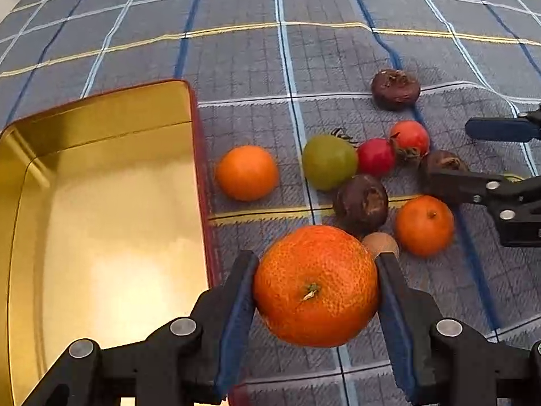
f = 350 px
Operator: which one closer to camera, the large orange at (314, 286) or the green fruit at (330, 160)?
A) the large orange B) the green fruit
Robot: A
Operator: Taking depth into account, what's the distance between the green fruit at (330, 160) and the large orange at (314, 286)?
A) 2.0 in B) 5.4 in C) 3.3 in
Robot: B
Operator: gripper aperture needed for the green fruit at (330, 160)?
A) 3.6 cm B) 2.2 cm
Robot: A
